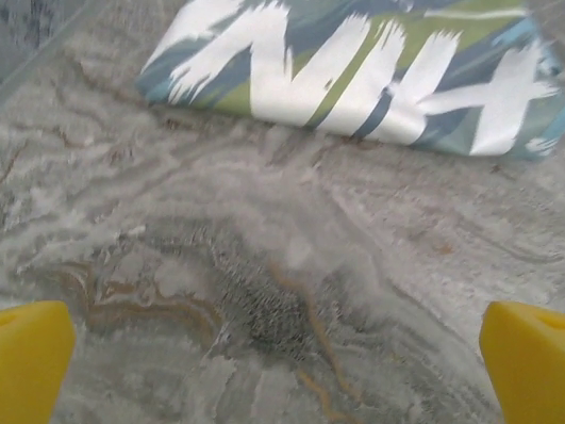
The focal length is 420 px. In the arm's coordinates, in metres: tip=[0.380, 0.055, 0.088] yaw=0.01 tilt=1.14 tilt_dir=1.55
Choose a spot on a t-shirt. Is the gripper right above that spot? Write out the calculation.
T-shirt: at (359, 51)
Spot straight below the gripper: (263, 397)
Gap right in the picture ≈ 0.049 m
Gap up in the picture ≈ 0.161 m
Picture right, in the arm's axes = (cos(yaw), sin(yaw)) = (cos(0.01), sin(0.01)) = (1.000, 0.010)
Picture up, in the arm's axes = (-sin(yaw), cos(yaw)) = (-0.010, 1.000)
Move = gap right × picture right + gap up × picture up = 0.049 × (1.000, 0.010) + 0.161 × (-0.010, 1.000) = (0.047, 0.161) m
Target = tip + move = (0.380, 0.055) + (0.047, 0.161) = (0.427, 0.216) m
Length of the move = √(0.047² + 0.161²) = 0.168 m
Lined up (within 0.02 m)? 0.168 ≥ 0.02, so no
